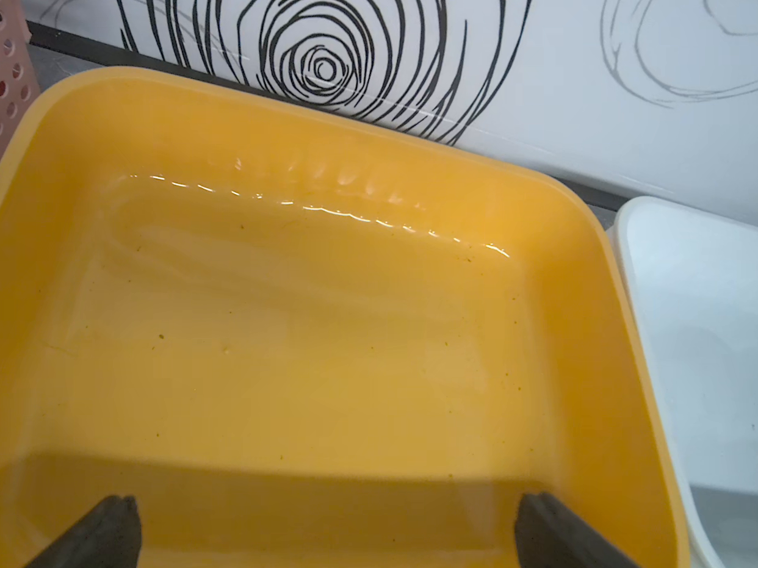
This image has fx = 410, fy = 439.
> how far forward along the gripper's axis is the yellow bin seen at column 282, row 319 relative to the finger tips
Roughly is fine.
I'd say 16 cm.
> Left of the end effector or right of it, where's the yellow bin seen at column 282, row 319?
Easy: left.
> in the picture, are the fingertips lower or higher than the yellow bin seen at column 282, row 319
The fingertips are lower in the picture.
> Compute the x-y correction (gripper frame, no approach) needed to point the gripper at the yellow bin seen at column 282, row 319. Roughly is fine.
You'd move 3 cm left and 5 cm down.
